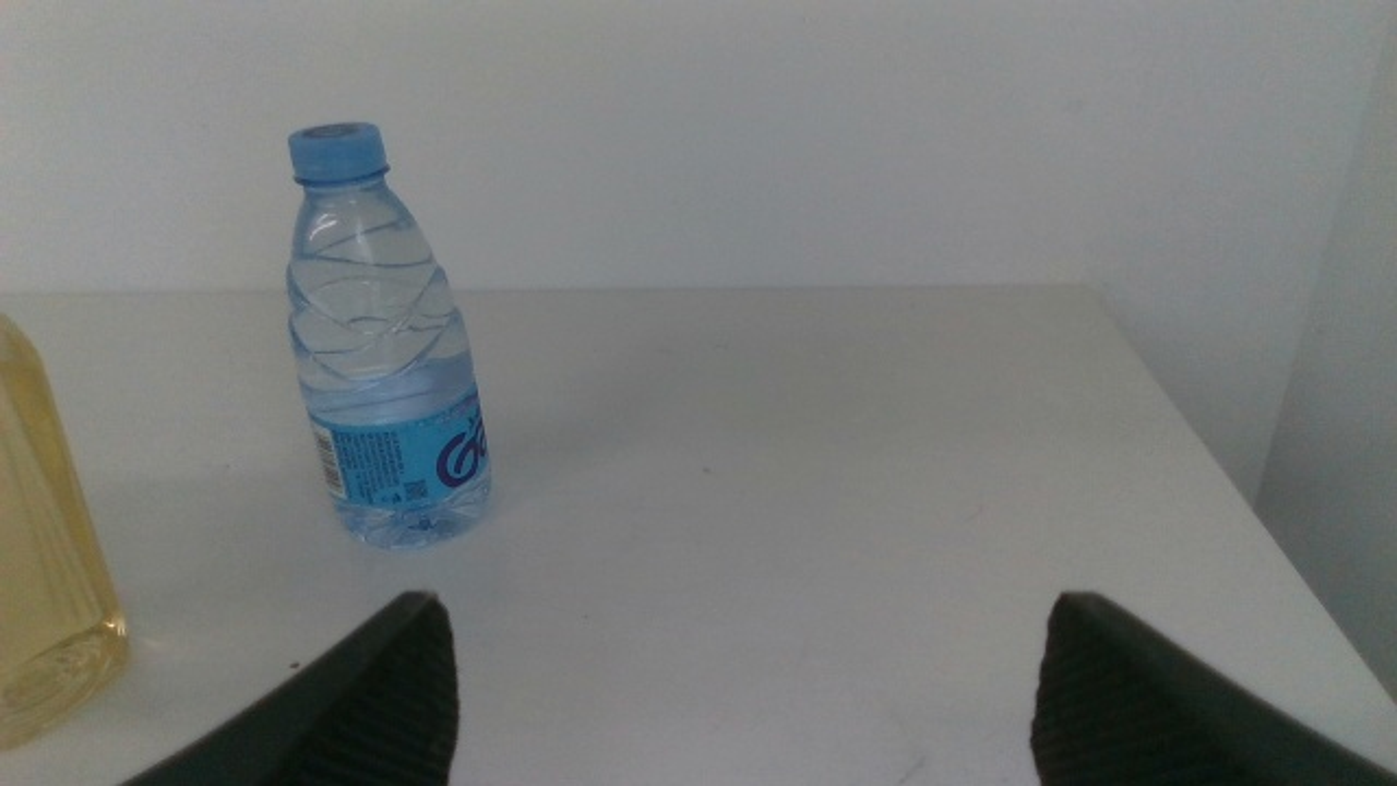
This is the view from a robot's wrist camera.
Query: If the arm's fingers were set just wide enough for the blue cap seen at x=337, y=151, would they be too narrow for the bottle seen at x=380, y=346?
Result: yes
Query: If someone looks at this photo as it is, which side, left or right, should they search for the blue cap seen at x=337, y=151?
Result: left
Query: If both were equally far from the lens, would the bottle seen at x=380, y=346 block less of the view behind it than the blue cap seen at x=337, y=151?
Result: no
